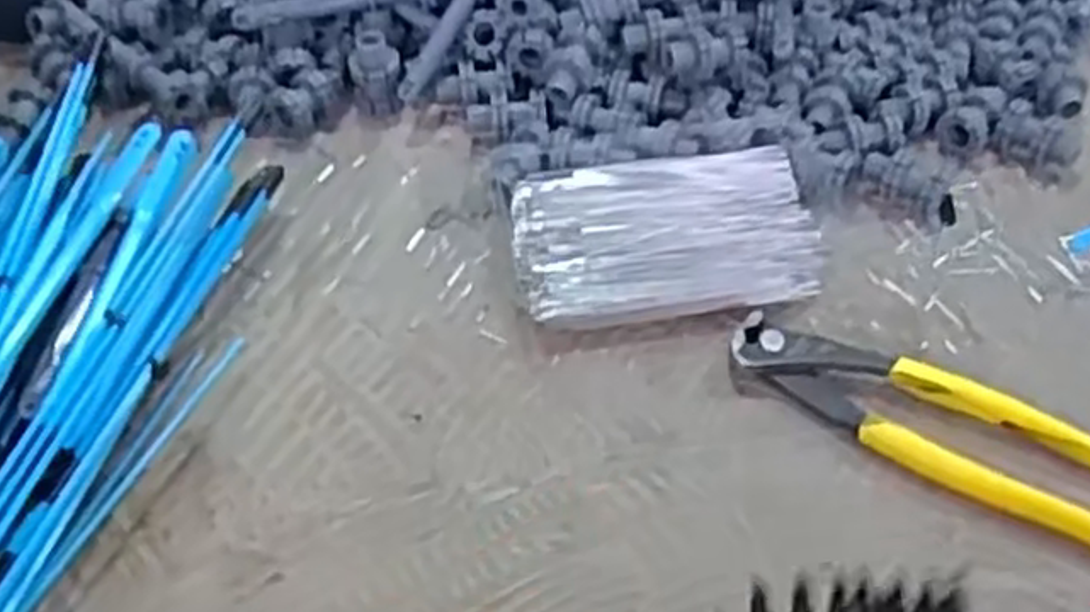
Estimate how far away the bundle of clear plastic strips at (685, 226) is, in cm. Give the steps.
Opposite edges: (512, 258), (815, 220)
Real size ~ 13.4 cm
Size in pixels = sqrt((815 - 512)**2 + (258 - 220)**2) = 305 px
Focal length ~ 1150 px
Depth = focal length * real size / size in pixels = 1150 * 13.4 / 305 = 50.5 cm
